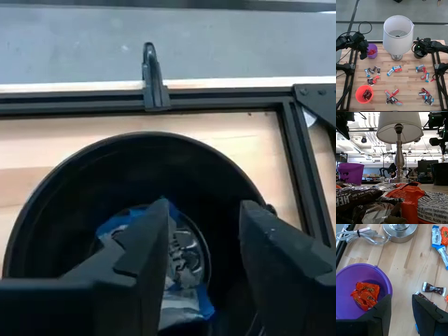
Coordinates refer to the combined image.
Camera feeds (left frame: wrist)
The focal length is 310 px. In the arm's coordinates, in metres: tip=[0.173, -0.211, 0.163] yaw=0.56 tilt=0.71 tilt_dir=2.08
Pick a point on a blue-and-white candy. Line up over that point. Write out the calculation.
Blue-and-white candy: pixel (183, 252)
Spot straight below the gripper: (186, 252)
Offset right in the image ≈ -0.002 m
Offset up in the image ≈ 0.000 m
Image right, in the arm's axes = (cos(yaw), sin(yaw)) = (cos(0.56), sin(0.56)) = (0.847, 0.531)
Image up, in the arm's axes = (-sin(yaw), cos(yaw)) = (-0.531, 0.847)
Move = offset right × image right + offset up × image up = -0.002 × (0.847, 0.531) + 0.000 × (-0.531, 0.847) = (-0.002, -0.001) m
New position = tip + move = (0.173, -0.211) + (-0.002, -0.001) = (0.171, -0.212) m
Length of the move = √((-0.002)² + (-0.001)²) = 0.002 m
Lined up to begin with (within 0.02 m)? 0.002 < 0.02, so yes
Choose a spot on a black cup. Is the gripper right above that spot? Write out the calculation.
Black cup: pixel (73, 187)
Spot straight below the gripper: (186, 252)
Offset right in the image ≈ -0.075 m
Offset up in the image ≈ 0.033 m
Image right, in the arm's axes = (cos(yaw), sin(yaw)) = (cos(0.56), sin(0.56)) = (0.847, 0.531)
Image up, in the arm's axes = (-sin(yaw), cos(yaw)) = (-0.531, 0.847)
Move = offset right × image right + offset up × image up = -0.075 × (0.847, 0.531) + 0.033 × (-0.531, 0.847) = (-0.081, -0.012) m
New position = tip + move = (0.173, -0.211) + (-0.081, -0.012) = (0.092, -0.223) m
Length of the move = √((-0.081)² + (-0.012)²) = 0.082 m
Lined up (within 0.02 m)? 0.082 ≥ 0.02, so no
